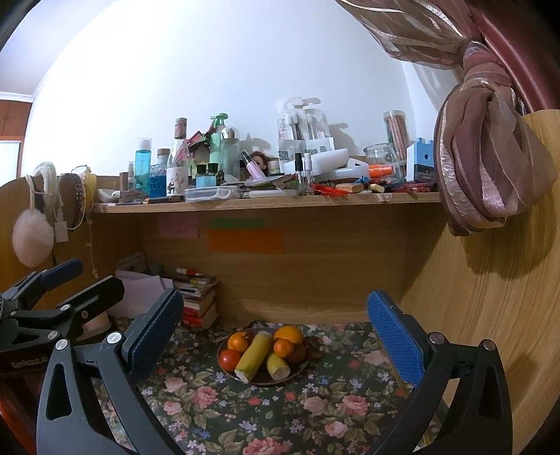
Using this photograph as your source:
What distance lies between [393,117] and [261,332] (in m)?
0.530

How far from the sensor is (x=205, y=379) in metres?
0.332

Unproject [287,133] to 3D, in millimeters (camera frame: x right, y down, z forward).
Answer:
(18, -208, 456)

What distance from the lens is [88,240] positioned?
1.268 ft

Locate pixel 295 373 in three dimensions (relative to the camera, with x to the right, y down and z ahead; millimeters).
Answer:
(31, 271, 342)

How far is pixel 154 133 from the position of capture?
0.566 meters

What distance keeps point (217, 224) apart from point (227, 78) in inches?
16.63

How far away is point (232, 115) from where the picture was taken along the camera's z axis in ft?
1.722

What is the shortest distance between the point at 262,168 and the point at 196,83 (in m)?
0.382

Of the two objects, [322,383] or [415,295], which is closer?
[322,383]

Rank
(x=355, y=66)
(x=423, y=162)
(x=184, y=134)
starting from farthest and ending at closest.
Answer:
(x=355, y=66) > (x=184, y=134) > (x=423, y=162)

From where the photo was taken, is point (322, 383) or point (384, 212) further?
point (384, 212)

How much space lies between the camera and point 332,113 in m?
0.487

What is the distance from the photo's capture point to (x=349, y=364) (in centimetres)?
37.3

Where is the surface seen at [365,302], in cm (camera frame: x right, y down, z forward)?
(22.6, 19.6, 52.3)

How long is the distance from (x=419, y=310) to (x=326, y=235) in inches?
11.15

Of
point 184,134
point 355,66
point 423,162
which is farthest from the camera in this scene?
point 355,66

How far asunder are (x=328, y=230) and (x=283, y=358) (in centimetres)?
30.5

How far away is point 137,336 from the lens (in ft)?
0.200

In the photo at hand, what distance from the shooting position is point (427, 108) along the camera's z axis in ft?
1.207

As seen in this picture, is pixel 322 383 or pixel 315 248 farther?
pixel 315 248

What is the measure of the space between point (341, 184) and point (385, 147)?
0.491 feet

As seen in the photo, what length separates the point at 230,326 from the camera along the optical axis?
550mm
